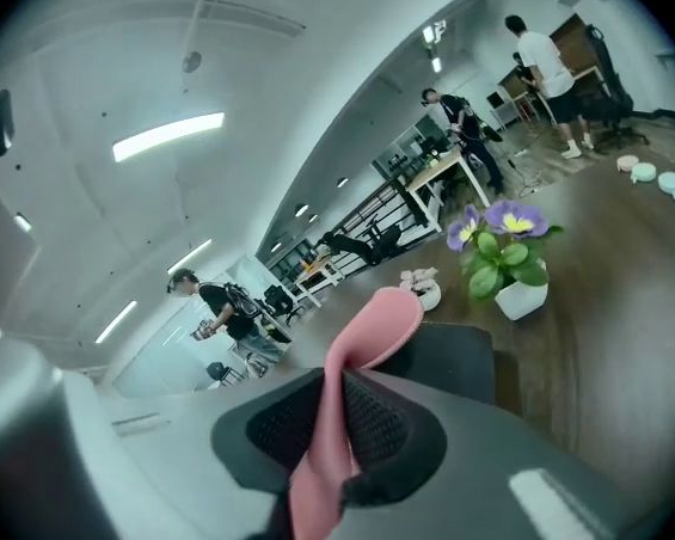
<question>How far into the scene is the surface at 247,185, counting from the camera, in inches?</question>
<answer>139.0 inches</answer>
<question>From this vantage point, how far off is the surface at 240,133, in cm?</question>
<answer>264.5 centimetres</answer>
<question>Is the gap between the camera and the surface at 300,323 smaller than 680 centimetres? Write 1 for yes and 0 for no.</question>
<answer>1</answer>
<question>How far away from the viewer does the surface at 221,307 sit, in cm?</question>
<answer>132.9 centimetres</answer>
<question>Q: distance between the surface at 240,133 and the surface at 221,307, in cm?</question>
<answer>325.5 centimetres</answer>
